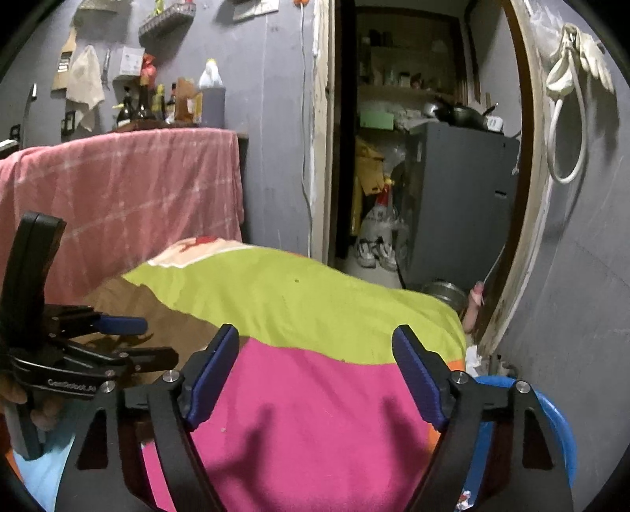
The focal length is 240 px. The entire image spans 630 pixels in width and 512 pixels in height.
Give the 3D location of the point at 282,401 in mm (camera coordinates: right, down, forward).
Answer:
(-22, 102, 157)

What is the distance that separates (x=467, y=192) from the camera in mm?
851

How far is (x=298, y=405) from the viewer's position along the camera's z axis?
152 mm

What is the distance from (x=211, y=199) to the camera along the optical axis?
21.63 inches

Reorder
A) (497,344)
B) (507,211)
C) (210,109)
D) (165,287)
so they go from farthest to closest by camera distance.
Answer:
(507,211)
(497,344)
(210,109)
(165,287)

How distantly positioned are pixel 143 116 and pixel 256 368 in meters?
0.81

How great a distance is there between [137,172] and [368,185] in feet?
4.62

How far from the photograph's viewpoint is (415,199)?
3.376 ft

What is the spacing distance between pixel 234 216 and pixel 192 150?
0.801ft

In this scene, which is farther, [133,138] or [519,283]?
[519,283]

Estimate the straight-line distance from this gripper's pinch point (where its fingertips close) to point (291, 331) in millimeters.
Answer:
104

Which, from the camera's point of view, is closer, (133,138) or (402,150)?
(133,138)

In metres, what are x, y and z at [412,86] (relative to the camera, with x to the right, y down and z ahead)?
(0.768, -1.349, 1.377)

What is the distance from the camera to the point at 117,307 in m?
0.23

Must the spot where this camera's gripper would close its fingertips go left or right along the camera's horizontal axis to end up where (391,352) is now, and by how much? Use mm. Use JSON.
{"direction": "right", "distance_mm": 65}

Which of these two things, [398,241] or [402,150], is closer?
[398,241]

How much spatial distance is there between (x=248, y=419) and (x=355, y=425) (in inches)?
2.93

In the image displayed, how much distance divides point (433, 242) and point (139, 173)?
3.519 ft

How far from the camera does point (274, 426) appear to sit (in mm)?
136

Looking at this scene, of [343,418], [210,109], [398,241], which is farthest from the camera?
[398,241]

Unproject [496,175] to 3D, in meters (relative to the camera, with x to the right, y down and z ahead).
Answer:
(0.803, -0.379, 0.780)

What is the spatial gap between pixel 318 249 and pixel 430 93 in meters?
1.64

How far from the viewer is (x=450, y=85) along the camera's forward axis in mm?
1257

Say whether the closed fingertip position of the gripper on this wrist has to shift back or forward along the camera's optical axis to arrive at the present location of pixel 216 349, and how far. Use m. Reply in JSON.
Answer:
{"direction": "back", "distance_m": 0.038}

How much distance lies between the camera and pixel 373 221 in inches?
60.51

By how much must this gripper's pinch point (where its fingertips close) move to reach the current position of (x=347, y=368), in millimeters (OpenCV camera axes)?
(27, 49, 53)

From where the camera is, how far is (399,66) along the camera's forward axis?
1.33m
